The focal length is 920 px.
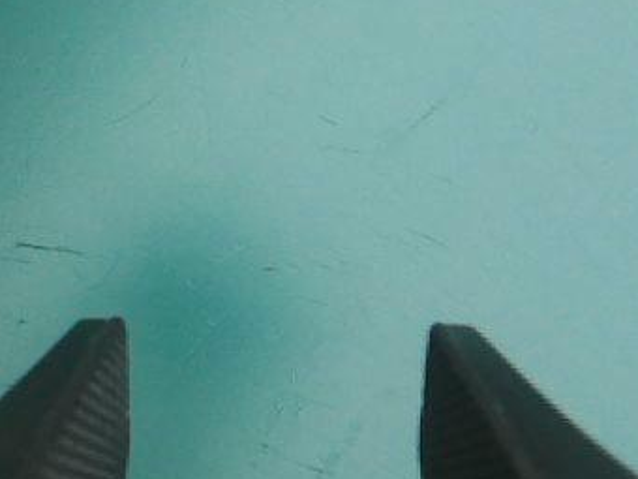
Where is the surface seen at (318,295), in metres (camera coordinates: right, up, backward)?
(0.000, -0.019, -0.325)

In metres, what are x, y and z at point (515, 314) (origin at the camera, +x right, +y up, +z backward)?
(0.069, -0.026, -0.336)

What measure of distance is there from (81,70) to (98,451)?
229 mm

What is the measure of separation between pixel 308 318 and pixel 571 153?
113 mm

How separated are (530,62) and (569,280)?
0.261ft

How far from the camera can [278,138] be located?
0.32 m

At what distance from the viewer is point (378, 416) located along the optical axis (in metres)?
0.33

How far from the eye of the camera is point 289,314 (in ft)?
1.06

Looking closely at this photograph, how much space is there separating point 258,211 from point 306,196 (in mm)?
18

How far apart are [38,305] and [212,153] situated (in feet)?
0.26

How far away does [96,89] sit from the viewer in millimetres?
312

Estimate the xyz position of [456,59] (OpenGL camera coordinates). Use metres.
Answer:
(0.050, 0.065, -0.335)

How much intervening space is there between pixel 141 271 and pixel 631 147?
182mm

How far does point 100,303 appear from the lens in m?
0.31

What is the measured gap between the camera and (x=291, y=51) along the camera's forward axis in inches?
12.75

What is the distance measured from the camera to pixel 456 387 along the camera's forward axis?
4.18 inches

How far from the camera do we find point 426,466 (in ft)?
0.40

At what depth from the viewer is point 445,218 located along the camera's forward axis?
0.33 metres
